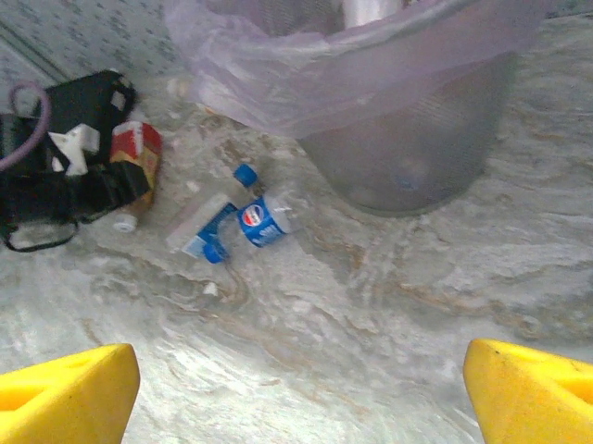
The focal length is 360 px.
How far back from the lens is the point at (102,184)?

19 inches

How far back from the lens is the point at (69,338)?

21 inches

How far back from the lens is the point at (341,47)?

7 inches

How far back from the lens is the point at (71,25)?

27 inches

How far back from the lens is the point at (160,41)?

27 inches

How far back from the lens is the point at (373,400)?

14 inches

